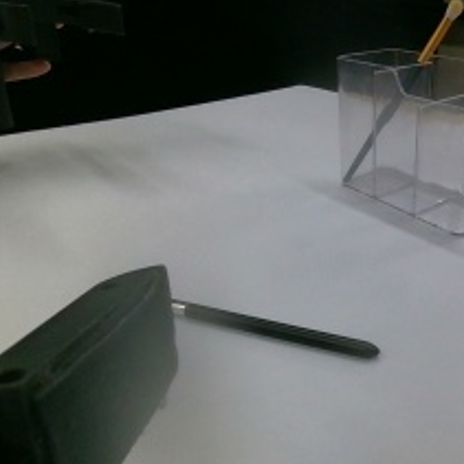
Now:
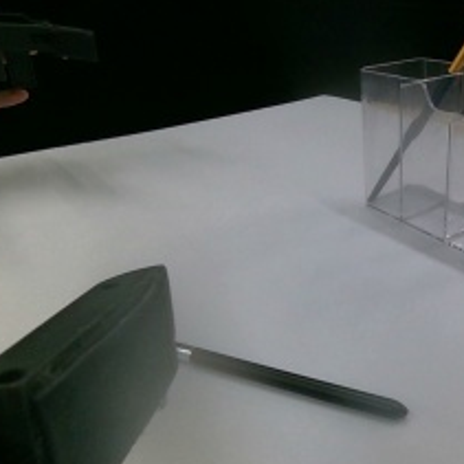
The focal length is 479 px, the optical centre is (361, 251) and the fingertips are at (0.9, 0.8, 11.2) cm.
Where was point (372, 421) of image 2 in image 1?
[347, 360]
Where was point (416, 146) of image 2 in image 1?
[388, 129]
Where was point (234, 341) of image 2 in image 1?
[223, 298]
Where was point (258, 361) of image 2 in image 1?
[244, 312]
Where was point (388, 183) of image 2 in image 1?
[362, 164]
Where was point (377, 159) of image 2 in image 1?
[352, 142]
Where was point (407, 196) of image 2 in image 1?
[380, 177]
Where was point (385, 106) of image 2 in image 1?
[360, 92]
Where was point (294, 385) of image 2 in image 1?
[275, 331]
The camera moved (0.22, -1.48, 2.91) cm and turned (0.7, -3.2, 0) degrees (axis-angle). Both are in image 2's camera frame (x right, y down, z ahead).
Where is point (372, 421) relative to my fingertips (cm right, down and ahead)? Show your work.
Match in image 1: (347, 360)
Lens distortion: small
Corrected for the turn = (347, 360) rotated by (-0.7, 3.2, 0) degrees = (374, 366)
Shift in y = 366 − 421 = -55 px
Pixels from centre = 366 − 251 = 115 px
Depth = (focal length × move down − pixels from centre × move ahead) ÷ shift = (479 × (-1.48) − 115 × 2.91) ÷ (-55) = (-708.92 − 334.65) ÷ (-55) = -1043.57 ÷ (-55) = 19.0 cm
Right of the camera = (x − centre x) × depth ÷ focal length = (372 − 361) × 19.0 ÷ 479 = 0.4 cm
Down from the camera = (y − centre y) × depth ÷ focal length = (421 − 251) × 19.0 ÷ 479 = 6.7 cm
From the fingertips = (right, down, depth) − fingertips = (0.4, 6.7, 19.0) − (0.9, 0.8, 11.2) = (-0.5, 5.9, 7.8) cm
If I closed now, would that point be between the fingertips? no
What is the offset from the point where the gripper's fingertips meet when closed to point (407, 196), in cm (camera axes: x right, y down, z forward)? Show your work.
Match in image 1: (380, 177)
Lens distortion: small, but the parallax is too slight for a reliable depth
Estimated depth ≈ 32.7 cm
Right of the camera = (x − centre x) × depth ÷ focal length = (407 − 361) × 32.7 ÷ 479 = 3.1 cm
Down from the camera = (y − centre y) × depth ÷ focal length = (196 − 251) × 32.7 ÷ 479 = -3.8 cm
From the fingertips = (right, down, depth) − fingertips = (3.1, -3.8, 32.7) − (0.9, 0.8, 11.2) = (2.2, -4.6, 21.5) cm
If I closed now, would that point be between the fingertips? no
